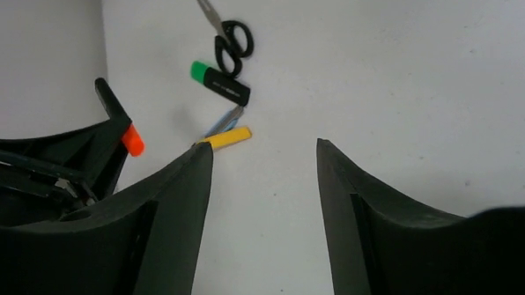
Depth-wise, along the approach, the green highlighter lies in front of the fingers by 222mm.
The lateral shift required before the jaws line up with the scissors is 52mm to the left.
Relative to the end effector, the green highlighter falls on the left.
